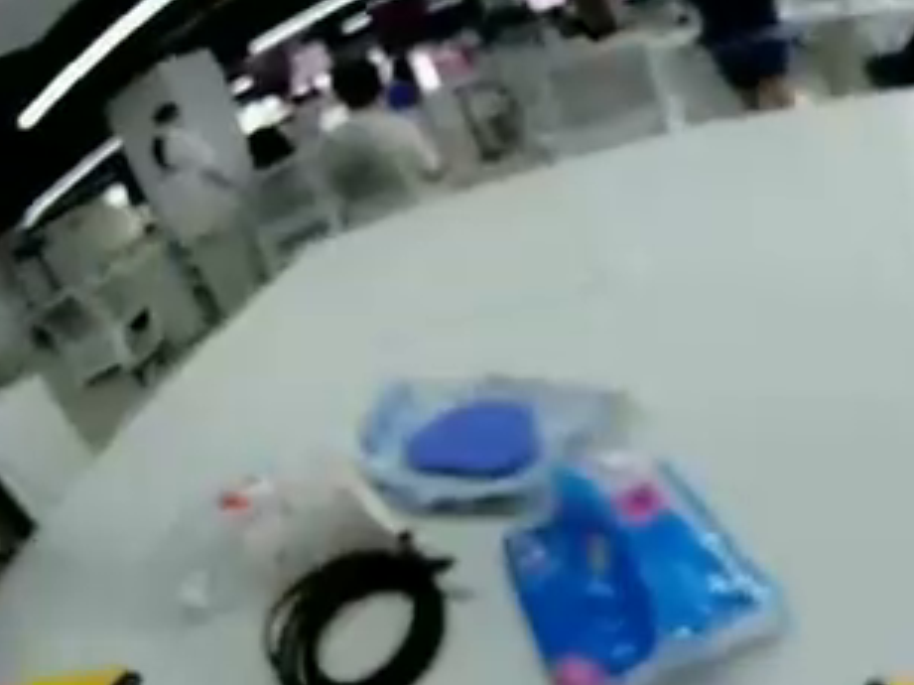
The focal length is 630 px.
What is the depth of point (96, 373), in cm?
308.6
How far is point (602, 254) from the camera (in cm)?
67.3
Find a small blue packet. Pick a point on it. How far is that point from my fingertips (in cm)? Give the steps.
Where the fingertips would meet: pixel (543, 664), depth ≈ 12.8 cm
Small blue packet: pixel (635, 591), depth ≈ 27.4 cm
Forward = object depth - fingertip depth = 27.4 - 12.8 = 14.6 cm
Right of the fingertips ≈ 5.4 cm
Down from the fingertips ≈ 2.8 cm
Distance = √(forward² + right² + down²) = √(14.6² + 5.4² + 2.8²) = 15.8 cm
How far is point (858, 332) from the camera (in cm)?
39.6
